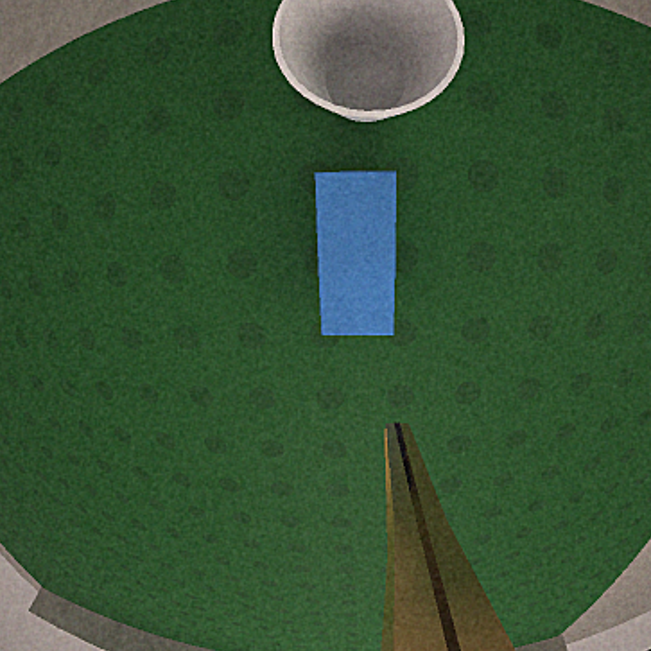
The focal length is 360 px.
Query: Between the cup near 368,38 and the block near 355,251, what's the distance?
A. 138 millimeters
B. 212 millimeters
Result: A
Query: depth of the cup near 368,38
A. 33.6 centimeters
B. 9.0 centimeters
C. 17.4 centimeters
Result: C
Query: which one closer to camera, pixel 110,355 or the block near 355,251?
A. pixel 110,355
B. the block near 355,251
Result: B
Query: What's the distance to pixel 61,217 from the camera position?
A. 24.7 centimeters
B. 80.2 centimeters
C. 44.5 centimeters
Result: A
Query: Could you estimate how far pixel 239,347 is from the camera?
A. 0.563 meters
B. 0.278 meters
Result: B
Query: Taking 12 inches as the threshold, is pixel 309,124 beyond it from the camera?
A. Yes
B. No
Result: B
